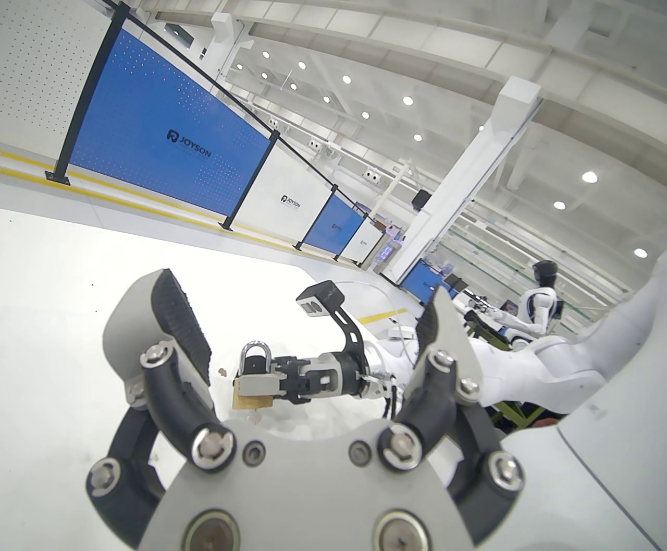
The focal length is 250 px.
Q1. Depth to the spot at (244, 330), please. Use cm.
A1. Around 44.3 centimetres

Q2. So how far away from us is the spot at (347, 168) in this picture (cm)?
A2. Around 670.2 centimetres

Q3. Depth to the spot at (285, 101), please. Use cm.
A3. Around 691.1 centimetres

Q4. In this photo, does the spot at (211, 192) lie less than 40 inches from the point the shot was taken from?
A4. No

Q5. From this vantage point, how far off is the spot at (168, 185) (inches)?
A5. Around 82.7 inches

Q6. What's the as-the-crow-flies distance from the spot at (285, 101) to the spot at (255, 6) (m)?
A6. Around 2.229 metres

